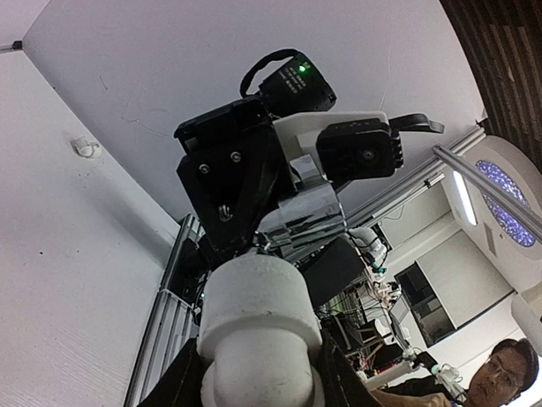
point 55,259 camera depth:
0.424 m
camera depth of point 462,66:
0.671 m
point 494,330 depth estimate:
3.519 m
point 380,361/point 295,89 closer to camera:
Point 295,89
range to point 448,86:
0.701 m
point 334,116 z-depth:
0.197 m
